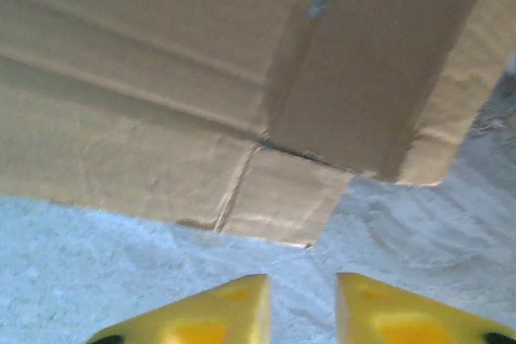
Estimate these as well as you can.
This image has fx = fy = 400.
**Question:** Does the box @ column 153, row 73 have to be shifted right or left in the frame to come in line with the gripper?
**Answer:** Right

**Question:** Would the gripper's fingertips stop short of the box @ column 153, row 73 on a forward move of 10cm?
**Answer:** No

